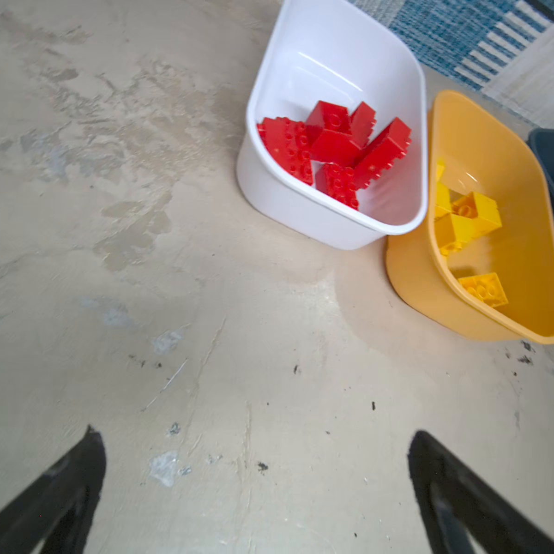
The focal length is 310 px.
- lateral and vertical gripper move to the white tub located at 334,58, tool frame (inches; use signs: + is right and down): [4, -5]
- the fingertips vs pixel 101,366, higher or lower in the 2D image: lower
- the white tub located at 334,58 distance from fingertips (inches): 16
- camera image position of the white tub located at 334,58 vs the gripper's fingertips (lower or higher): higher
